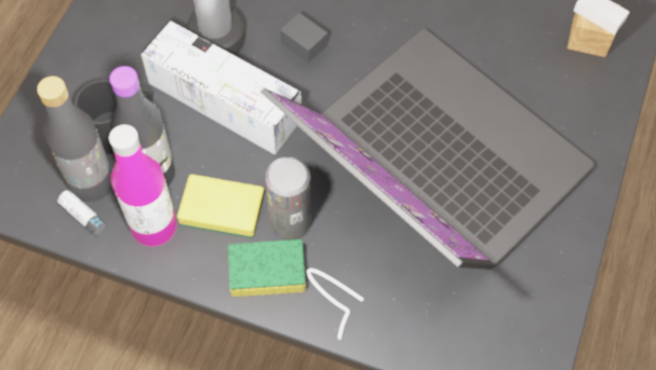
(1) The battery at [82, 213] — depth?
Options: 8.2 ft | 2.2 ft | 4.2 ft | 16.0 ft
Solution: 4.2 ft
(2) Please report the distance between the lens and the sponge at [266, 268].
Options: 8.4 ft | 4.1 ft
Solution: 4.1 ft
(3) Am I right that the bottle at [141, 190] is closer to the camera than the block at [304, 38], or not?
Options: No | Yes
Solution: Yes
